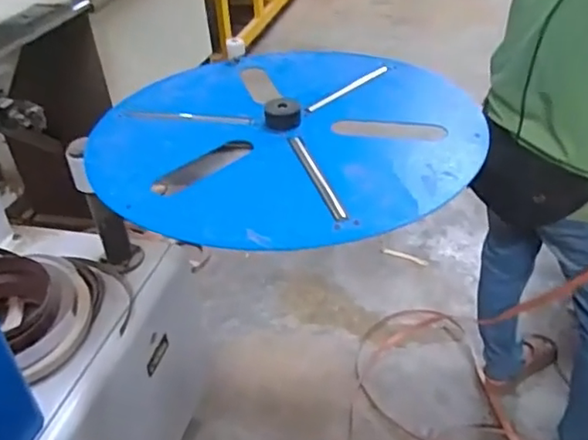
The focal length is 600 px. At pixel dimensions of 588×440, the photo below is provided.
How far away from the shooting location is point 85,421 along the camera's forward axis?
1092 mm

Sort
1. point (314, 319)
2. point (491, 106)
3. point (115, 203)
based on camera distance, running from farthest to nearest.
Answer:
point (314, 319) → point (491, 106) → point (115, 203)

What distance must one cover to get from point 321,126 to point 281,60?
0.364 m

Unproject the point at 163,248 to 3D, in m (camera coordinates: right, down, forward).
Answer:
(-0.300, 0.065, 1.378)

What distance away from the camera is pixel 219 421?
5.768 feet

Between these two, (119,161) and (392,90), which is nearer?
(119,161)

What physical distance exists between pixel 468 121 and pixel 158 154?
56.7 cm

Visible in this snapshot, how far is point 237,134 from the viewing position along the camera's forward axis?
1.120m

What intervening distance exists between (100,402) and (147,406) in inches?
7.30

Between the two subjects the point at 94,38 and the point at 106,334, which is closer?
the point at 106,334

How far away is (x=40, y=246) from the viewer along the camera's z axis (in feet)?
4.659

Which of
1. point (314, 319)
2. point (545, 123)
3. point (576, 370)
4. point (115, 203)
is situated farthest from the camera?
point (314, 319)

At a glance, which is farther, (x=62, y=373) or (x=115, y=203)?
(x=62, y=373)

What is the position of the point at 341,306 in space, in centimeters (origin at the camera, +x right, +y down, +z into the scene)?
(16.6, 30.1, 209.5)

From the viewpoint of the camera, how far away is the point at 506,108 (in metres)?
1.154

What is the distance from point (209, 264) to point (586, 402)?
1.410m

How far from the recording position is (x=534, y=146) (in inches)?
44.17

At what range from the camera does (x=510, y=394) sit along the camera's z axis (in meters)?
1.733

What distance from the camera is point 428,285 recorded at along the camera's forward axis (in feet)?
7.123

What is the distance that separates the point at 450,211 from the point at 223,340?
1168 millimetres

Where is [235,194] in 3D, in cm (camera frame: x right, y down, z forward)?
(-9.7, -4.3, 98.7)

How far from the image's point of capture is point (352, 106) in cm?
118.9

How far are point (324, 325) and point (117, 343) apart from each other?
96.2cm
